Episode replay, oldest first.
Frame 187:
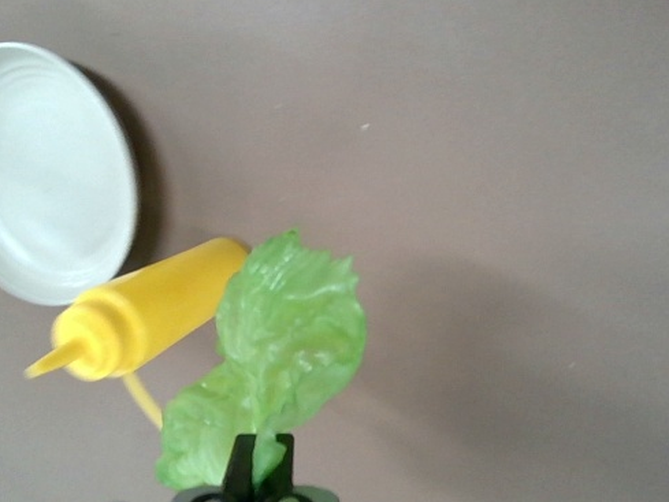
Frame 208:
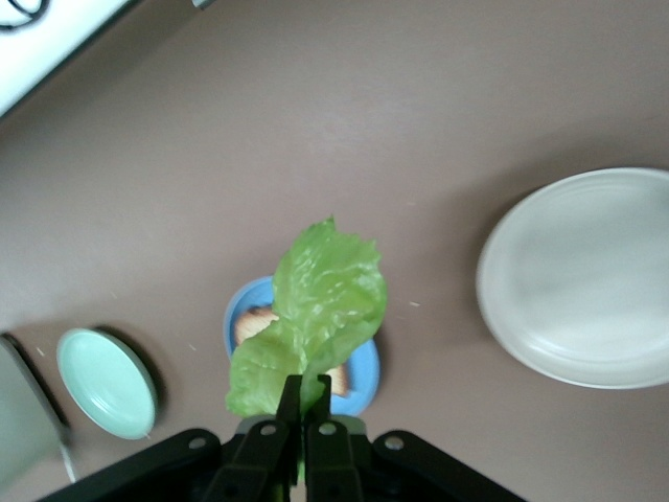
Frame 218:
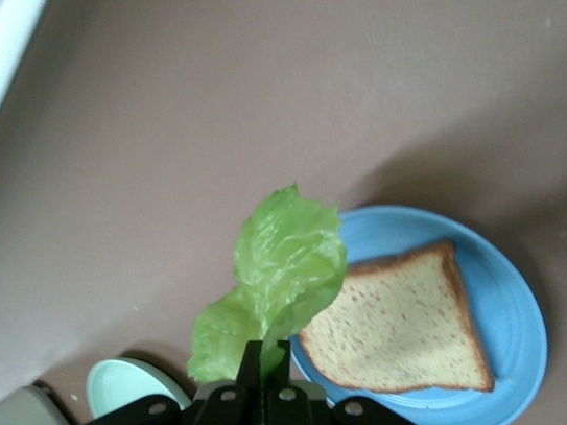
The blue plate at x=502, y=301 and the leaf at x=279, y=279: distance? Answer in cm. 19.2 cm
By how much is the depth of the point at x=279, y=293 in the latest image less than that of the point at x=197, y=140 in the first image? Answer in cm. 19.9 cm
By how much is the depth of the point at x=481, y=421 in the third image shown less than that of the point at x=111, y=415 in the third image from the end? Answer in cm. 16.6 cm
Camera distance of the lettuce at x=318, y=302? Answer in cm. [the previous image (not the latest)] 16.9 cm
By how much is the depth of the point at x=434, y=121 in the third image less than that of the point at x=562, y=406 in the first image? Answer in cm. 6.2 cm
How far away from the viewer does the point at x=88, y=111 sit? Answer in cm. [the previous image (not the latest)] 51.6 cm
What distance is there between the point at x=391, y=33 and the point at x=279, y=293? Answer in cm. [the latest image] 20.3 cm
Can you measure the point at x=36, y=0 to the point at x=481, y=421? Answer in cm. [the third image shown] 57.7 cm
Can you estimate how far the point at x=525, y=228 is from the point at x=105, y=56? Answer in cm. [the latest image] 40.3 cm
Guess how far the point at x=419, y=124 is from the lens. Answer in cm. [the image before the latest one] 37.7 cm
